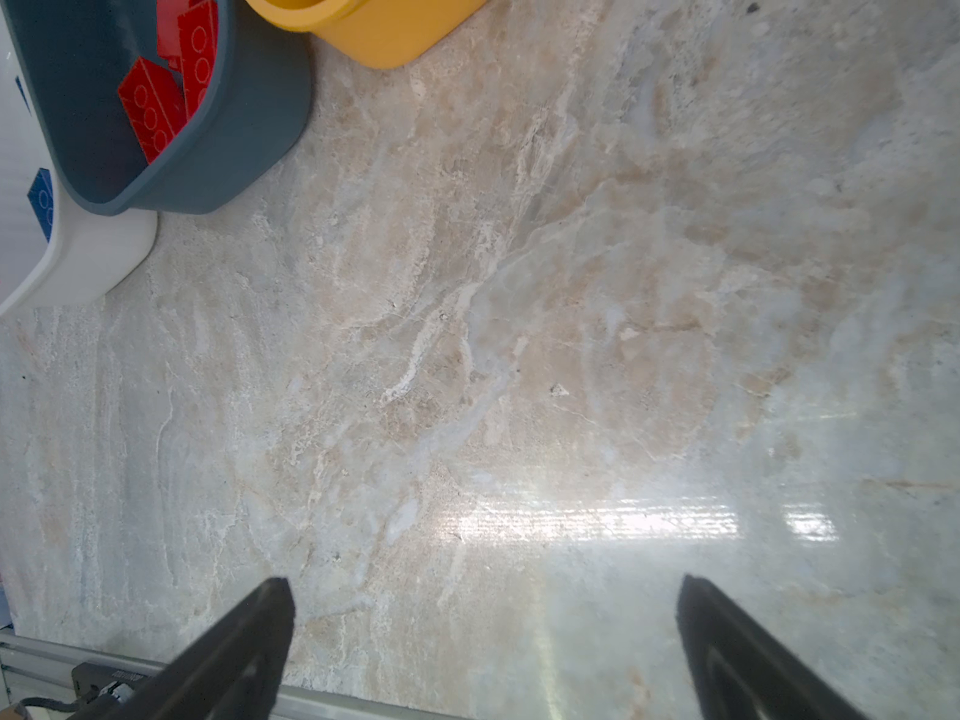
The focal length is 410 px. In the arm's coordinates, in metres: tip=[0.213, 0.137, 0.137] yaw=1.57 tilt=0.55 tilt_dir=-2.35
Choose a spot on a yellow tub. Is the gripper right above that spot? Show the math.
Yellow tub: pixel (380, 32)
Where the gripper would land: (582, 450)
Offset right in the image ≈ -0.084 m
Offset up in the image ≈ 0.182 m
Image right, in the arm's axes = (cos(yaw), sin(yaw)) = (cos(1.57), sin(1.57)) = (0.001, 1.000)
Image up, in the arm's axes = (-sin(yaw), cos(yaw)) = (-1.000, 0.001)
Move = offset right × image right + offset up × image up = -0.084 × (0.001, 1.000) + 0.182 × (-1.000, 0.001) = (-0.182, -0.084) m
Target = tip + move = (0.213, 0.137) + (-0.182, -0.084) = (0.031, 0.053) m
Length of the move = √((-0.182)² + (-0.084)²) = 0.200 m
Lined up (within 0.02 m)? 0.200 ≥ 0.02, so no
